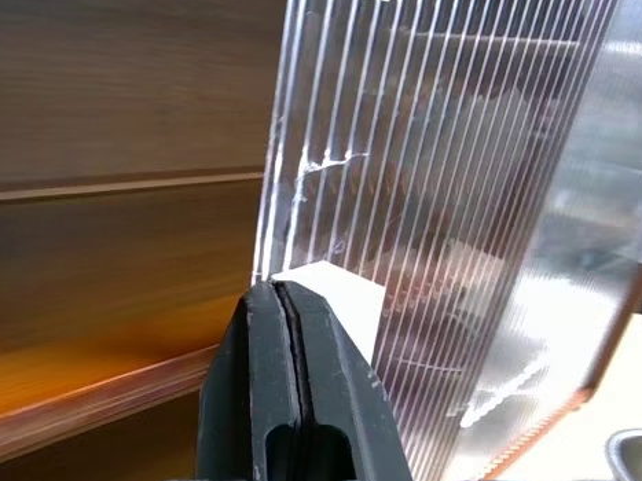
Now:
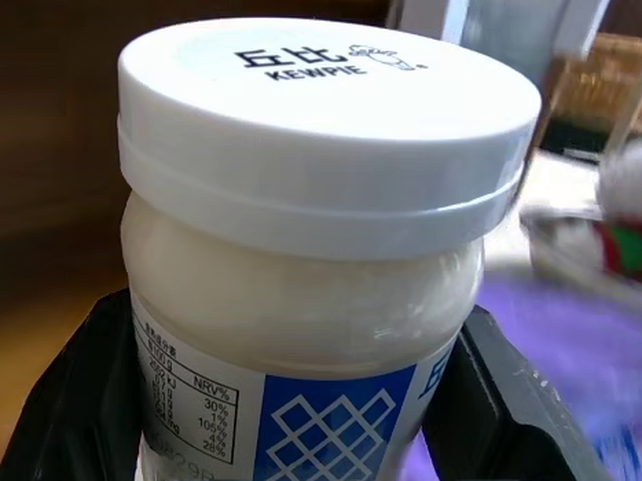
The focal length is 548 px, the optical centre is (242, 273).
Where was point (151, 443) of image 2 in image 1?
on the gripper
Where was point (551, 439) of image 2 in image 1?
on the gripper
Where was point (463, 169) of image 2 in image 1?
out of view
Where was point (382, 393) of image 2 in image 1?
out of view
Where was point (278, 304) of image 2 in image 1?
out of view
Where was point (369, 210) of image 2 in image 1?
out of view
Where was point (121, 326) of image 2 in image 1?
on the gripper
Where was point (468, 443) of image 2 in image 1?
on the gripper
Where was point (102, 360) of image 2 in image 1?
on the gripper
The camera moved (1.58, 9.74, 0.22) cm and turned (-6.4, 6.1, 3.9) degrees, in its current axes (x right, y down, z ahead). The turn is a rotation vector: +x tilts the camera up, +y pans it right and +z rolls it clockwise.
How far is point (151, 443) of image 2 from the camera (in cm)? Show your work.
Same point in image 1: it moves with the camera, so can't triangulate
Depth ≈ 8.9 cm
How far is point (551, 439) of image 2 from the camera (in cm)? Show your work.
Same point in image 1: it moves with the camera, so can't triangulate
Depth ≈ 6.6 cm
